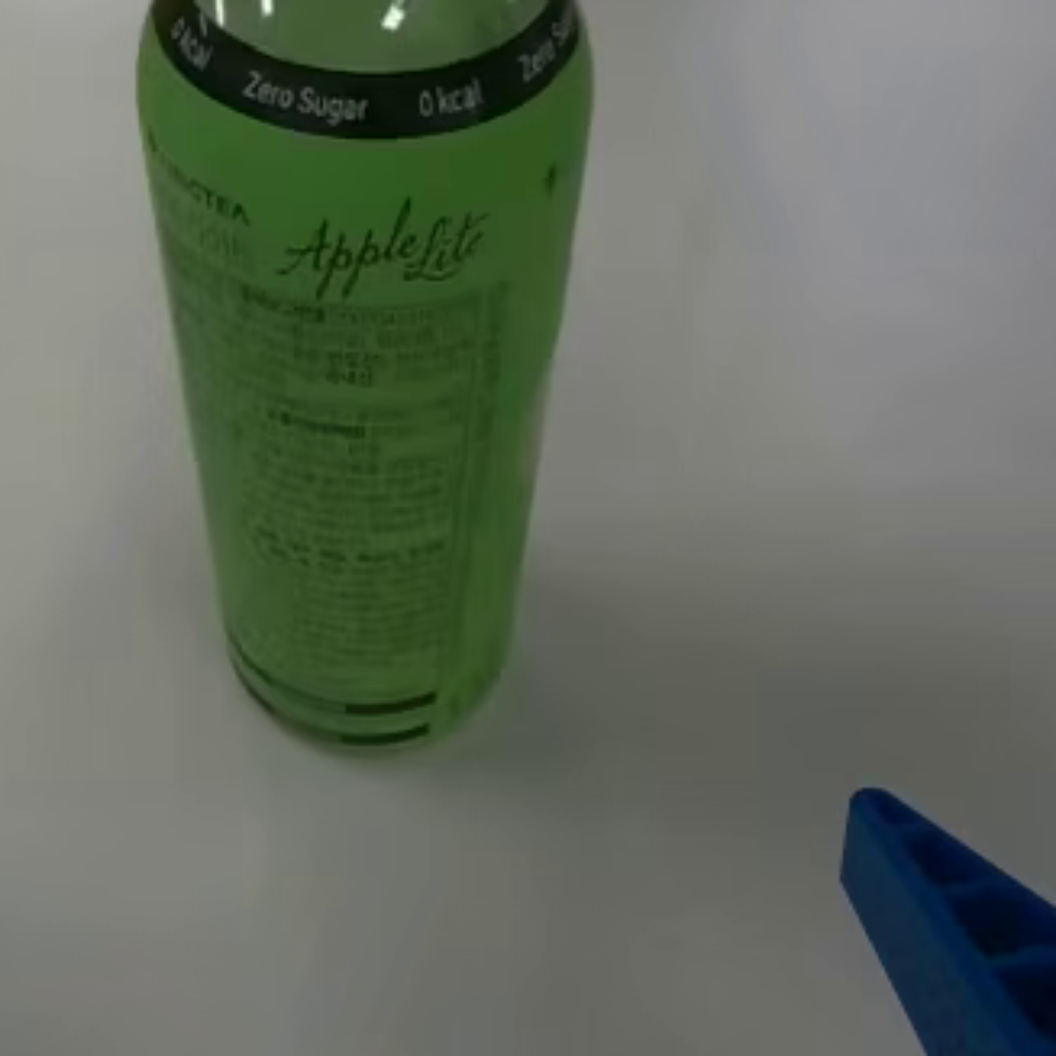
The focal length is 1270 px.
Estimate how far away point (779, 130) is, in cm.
41.5
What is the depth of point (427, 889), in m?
0.252
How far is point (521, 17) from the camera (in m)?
0.154
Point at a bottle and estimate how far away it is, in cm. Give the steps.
Pixel: (363, 201)
Endpoints: (150, 161), (579, 161)
Size in pixels = 579 − 150 = 429 px
Actual size ≈ 5.7 cm
Depth = focal length × actual size / size in pixels = 1270 × 5.7 / 429 = 16.9 cm
